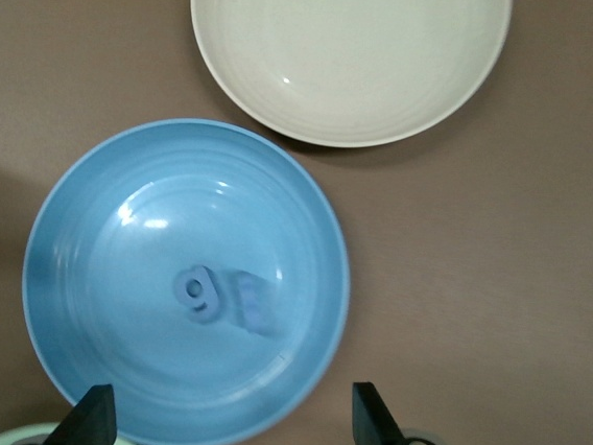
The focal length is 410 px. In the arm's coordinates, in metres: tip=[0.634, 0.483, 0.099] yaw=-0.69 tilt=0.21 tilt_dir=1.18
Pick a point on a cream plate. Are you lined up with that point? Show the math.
Cream plate: at (332, 67)
Where the gripper would land: (252, 347)
Error right in the image ~ 0.055 m
Error up in the image ~ 0.186 m
Image right, in the arm's axes = (cos(yaw), sin(yaw)) = (cos(-0.69), sin(-0.69)) = (0.771, -0.637)
Image up, in the arm's axes = (-sin(yaw), cos(yaw)) = (0.637, 0.771)
Move = error right * image right + error up * image up = 0.055 * (0.771, -0.637) + 0.186 * (0.637, 0.771) = (0.161, 0.108) m
New position = tip + move = (0.634, 0.483) + (0.161, 0.108) = (0.795, 0.591) m
Length of the move = sqrt(0.161**2 + 0.108**2) = 0.194 m
Lined up (within 0.02 m)? 0.194 >= 0.02, so no
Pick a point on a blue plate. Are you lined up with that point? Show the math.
Blue plate: at (186, 277)
Where the gripper would land: (252, 347)
Error right in the image ~ -0.041 m
Error up in the image ~ 0.045 m
Image right, in the arm's axes = (cos(yaw), sin(yaw)) = (cos(-0.69), sin(-0.69)) = (0.771, -0.637)
Image up, in the arm's axes = (-sin(yaw), cos(yaw)) = (0.637, 0.771)
Move = error right * image right + error up * image up = -0.041 * (0.771, -0.637) + 0.045 * (0.637, 0.771) = (-0.003, 0.061) m
New position = tip + move = (0.634, 0.483) + (-0.003, 0.061) = (0.631, 0.544) m
Length of the move = sqrt((-0.003)**2 + 0.061**2) = 0.061 m
Lined up (within 0.02 m)? 0.061 >= 0.02, so no
